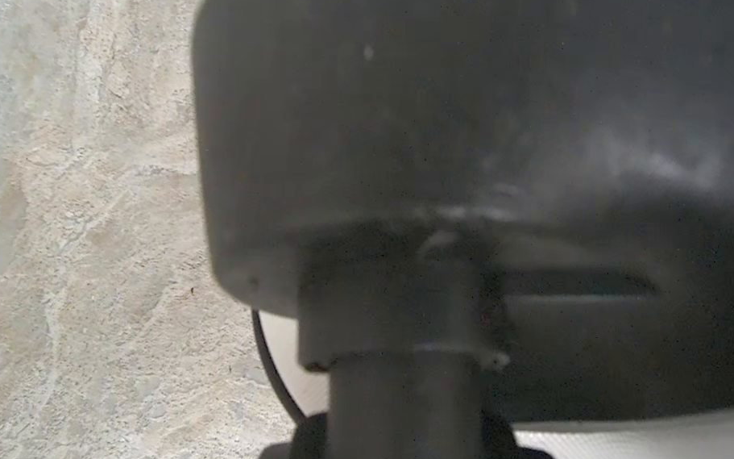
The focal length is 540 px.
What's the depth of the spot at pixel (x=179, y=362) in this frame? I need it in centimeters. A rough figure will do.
Close to 25 cm.
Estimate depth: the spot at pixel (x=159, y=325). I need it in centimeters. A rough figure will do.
It's roughly 25 cm from the lens.
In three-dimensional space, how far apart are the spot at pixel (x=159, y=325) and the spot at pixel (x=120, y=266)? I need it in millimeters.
The distance is about 34 mm.
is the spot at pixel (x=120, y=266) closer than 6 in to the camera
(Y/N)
N.
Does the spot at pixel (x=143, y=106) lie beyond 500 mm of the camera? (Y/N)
N.
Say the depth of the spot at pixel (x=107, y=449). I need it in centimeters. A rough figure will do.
The spot at pixel (x=107, y=449) sits about 24 cm away.
